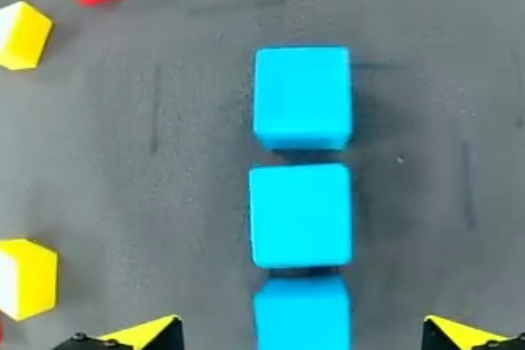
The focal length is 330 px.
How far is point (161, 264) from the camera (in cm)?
13.1
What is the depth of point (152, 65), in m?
0.131
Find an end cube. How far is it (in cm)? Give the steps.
Pixel: (301, 331)
Endpoints: (256, 331), (351, 327)
Apparent span = √((351 − 256)² + (331 − 327)²) = 95 px
True span ≈ 3.0 cm
Distance from the camera = focal length × true span / apparent span = 330 × 3.0 / 95 = 10.4 cm
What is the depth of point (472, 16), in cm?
13.0
